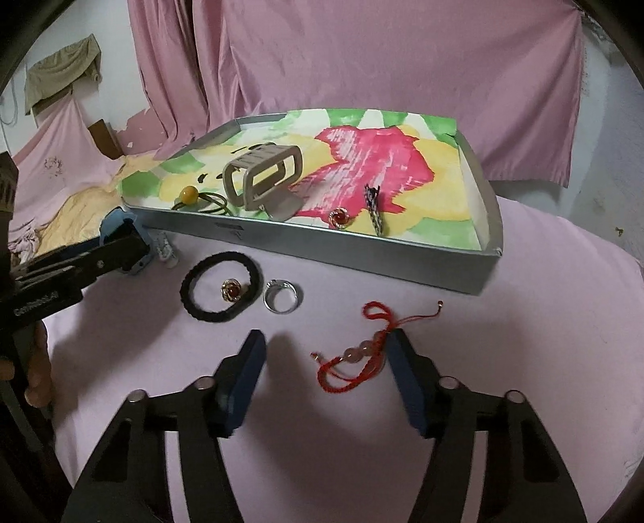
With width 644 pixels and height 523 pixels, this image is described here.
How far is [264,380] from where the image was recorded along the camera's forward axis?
0.378ft

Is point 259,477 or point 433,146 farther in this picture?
point 433,146

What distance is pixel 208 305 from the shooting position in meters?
0.14

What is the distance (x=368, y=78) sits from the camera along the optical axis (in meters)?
0.66

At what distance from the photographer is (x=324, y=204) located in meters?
0.20

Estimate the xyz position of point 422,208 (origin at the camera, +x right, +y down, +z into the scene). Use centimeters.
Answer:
(8.0, -5.0, 18.5)

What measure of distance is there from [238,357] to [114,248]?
0.13 metres

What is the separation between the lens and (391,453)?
0.09 meters

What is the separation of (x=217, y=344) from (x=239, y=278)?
0.154 ft

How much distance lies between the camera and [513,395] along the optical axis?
57mm

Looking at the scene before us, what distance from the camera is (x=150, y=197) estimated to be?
0.23 m

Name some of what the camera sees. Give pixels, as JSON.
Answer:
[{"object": "red cord bracelet", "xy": [354, 358]}]

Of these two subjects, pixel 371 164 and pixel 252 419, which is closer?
pixel 252 419

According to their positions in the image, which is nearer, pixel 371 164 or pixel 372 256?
pixel 372 256

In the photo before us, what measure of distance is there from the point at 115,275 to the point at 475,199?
328 millimetres

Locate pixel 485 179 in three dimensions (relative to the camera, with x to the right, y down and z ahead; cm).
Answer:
(13.1, -7.4, 15.9)

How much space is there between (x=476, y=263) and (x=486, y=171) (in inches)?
35.79

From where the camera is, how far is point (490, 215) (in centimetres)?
13.7
